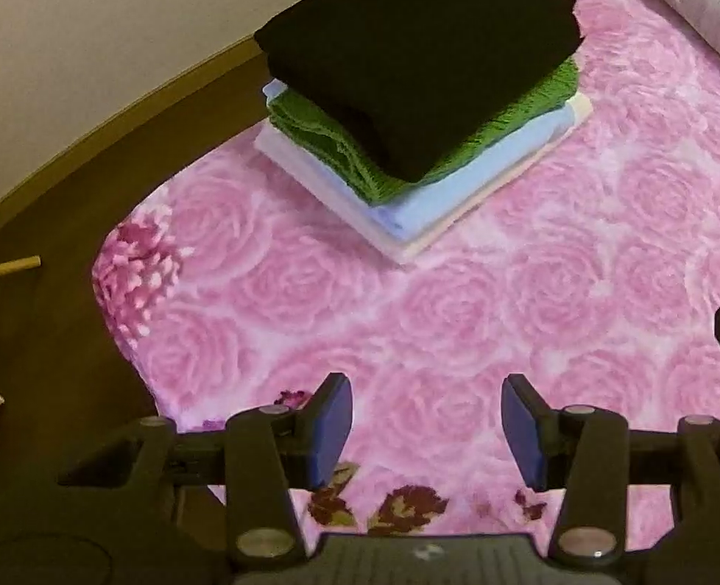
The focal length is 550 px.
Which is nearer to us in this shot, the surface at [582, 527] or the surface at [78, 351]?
The surface at [582, 527].
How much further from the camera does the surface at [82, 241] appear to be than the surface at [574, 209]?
70.4 centimetres.
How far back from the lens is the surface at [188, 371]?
49.2 centimetres.
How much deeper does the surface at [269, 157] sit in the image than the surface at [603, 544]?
53.3 centimetres.
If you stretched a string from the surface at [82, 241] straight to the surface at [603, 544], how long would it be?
141.4 centimetres.
